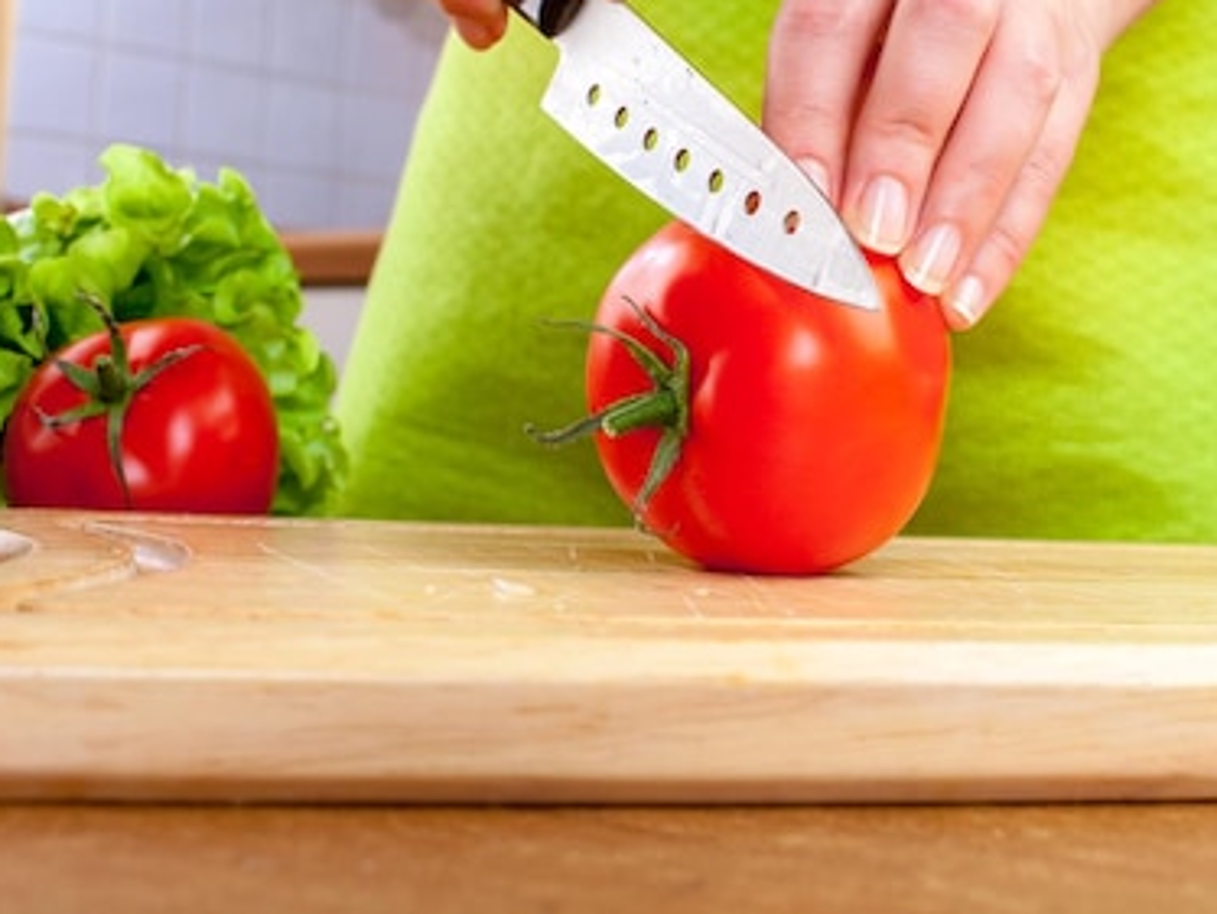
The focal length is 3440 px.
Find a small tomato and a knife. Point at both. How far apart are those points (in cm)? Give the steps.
Small tomato: at (144, 424), depth ≈ 94.2 cm
Knife: at (675, 125), depth ≈ 81.5 cm
Offset across the image ≈ 16.5 cm
Depth offset = 94.2 − 81.5 = 12.7 cm
Distance = √(offset across the image² + depth offset²) = √(16.5² + 12.7²) = 20.8 cm
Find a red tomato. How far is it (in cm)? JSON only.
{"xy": [772, 408], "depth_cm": 81.6}
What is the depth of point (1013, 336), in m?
1.000
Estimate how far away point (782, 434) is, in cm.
81.4
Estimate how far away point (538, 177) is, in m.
1.046
